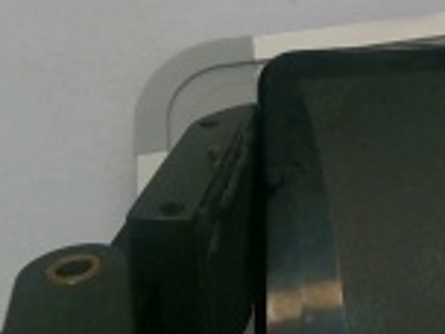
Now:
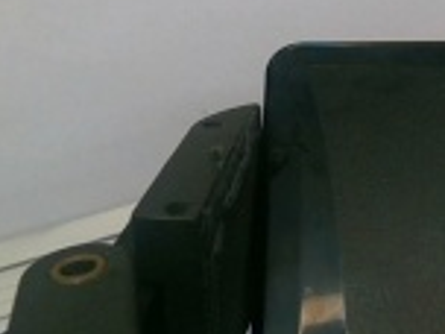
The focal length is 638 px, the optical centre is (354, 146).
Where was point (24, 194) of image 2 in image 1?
out of view
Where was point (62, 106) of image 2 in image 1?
out of view
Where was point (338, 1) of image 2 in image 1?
out of view
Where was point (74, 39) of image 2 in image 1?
out of view
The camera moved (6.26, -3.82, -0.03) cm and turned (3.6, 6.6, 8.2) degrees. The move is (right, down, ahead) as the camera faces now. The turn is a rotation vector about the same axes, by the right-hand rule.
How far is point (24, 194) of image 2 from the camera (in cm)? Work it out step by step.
Match in image 1: out of view, so can't triangulate
Depth ≈ 15.9 cm
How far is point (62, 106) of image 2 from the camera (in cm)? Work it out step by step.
Match in image 1: out of view, so can't triangulate
Depth ≈ 17.3 cm
